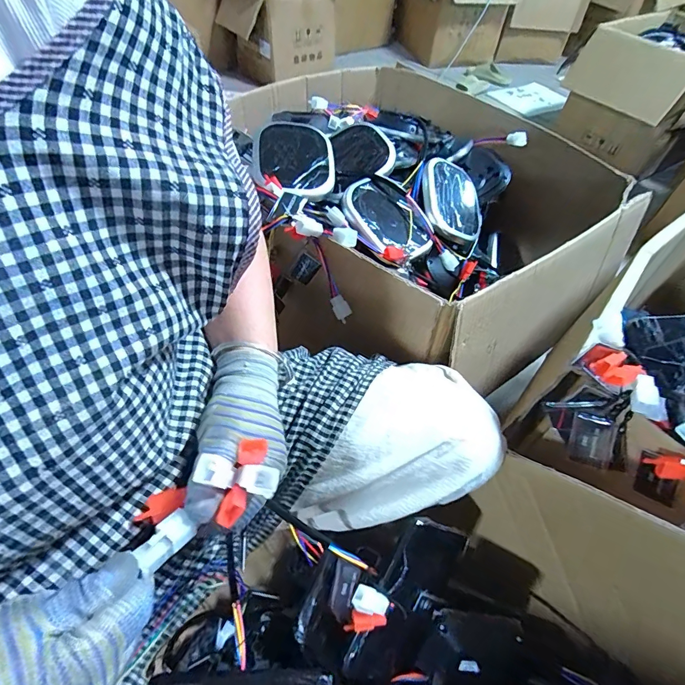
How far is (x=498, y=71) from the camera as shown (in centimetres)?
232.2

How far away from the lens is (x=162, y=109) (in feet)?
0.668

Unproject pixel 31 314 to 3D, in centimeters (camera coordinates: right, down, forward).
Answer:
(-13.8, -1.2, 17.3)

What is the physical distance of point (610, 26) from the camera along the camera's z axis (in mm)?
1509

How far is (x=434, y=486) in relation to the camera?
38.8 cm

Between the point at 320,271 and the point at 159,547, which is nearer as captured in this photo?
the point at 159,547

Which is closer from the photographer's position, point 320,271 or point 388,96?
point 320,271

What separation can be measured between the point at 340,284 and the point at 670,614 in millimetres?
441

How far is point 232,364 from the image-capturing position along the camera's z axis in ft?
1.038

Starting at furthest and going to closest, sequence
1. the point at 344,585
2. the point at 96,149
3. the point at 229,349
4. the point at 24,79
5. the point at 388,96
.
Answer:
the point at 388,96 → the point at 344,585 → the point at 229,349 → the point at 96,149 → the point at 24,79

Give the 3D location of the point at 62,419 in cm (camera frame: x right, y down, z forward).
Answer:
(-13.3, 3.6, 18.5)

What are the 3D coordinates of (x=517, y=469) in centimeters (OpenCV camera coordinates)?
(18.0, 13.1, 40.2)

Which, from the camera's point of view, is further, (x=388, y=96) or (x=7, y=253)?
(x=388, y=96)

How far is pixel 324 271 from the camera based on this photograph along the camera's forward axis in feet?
1.704

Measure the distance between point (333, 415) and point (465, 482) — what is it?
144 mm

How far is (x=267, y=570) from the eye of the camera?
47.8 centimetres

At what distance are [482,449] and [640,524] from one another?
0.419 ft

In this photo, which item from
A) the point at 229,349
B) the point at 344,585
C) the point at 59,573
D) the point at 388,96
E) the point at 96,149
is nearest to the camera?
the point at 96,149

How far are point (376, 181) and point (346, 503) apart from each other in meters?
0.450

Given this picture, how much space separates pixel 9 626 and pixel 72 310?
15.1 centimetres

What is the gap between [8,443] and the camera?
0.583 feet

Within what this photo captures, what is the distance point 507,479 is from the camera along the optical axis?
0.421 metres

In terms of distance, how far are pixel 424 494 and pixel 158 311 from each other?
30.8 centimetres
